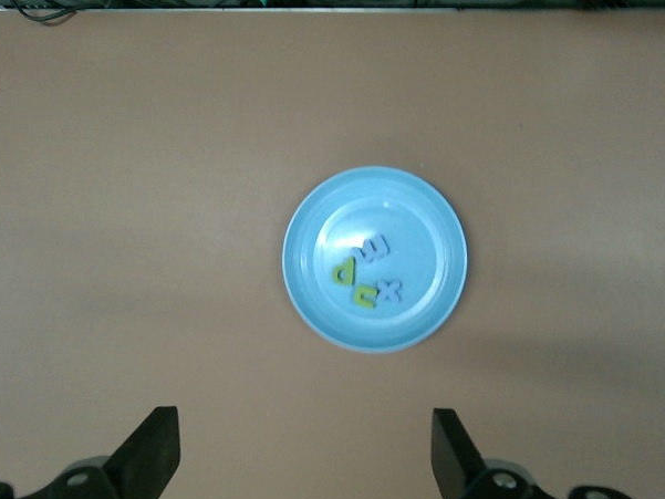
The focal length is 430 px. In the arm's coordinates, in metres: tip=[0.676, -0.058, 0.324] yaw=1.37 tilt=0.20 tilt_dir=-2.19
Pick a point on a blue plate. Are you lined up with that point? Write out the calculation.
Blue plate: at (374, 253)
Where the gripper would land: (376, 322)
Error right in the picture ≈ -0.001 m
Error up in the picture ≈ 0.077 m
Picture right, in the arm's axes = (cos(yaw), sin(yaw)) = (cos(1.37), sin(1.37)) = (0.199, 0.980)
Picture up, in the arm's axes = (-sin(yaw), cos(yaw)) = (-0.980, 0.199)
Move = error right × picture right + error up × picture up = -0.001 × (0.199, 0.980) + 0.077 × (-0.980, 0.199) = (-0.076, 0.014) m
Target = tip + move = (0.676, -0.058) + (-0.076, 0.014) = (0.600, -0.044) m
Distance to move = √((-0.076)² + 0.014²) = 0.077 m
Lined up (within 0.02 m)? 0.077 ≥ 0.02, so no
